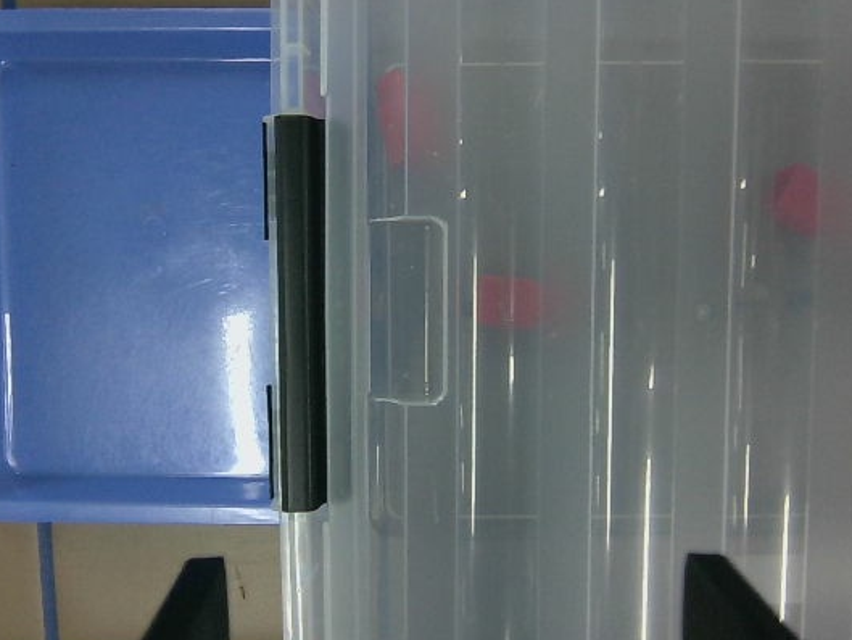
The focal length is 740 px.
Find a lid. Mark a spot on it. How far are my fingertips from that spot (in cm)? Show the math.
Where the fingertips would meet: pixel (459, 562), depth ≈ 16.0 cm
Lid: pixel (105, 255), depth ≈ 51.0 cm
Forward = object depth − fingertip depth = 51.0 − 16.0 = 35.0 cm
Right of the fingertips ≈ -21.7 cm
Down from the fingertips ≈ -8.3 cm
Straight-line distance = √(forward² + right² + down²) = √(35.0² + (-21.7)² + (-8.3)²) = 42.0 cm
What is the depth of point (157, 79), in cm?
50.2
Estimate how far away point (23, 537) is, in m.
0.52
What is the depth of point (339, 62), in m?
0.34
